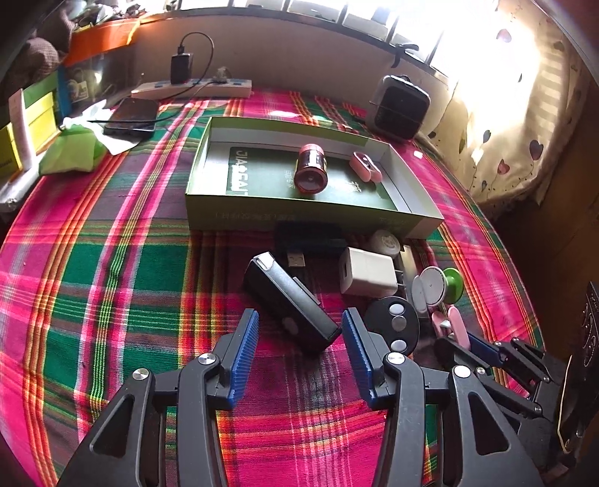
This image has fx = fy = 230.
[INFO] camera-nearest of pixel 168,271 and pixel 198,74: pixel 168,271
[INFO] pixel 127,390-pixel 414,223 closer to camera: pixel 127,390
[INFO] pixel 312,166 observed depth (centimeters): 18.8
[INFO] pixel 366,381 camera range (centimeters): 7.1
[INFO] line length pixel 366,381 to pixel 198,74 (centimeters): 66.8
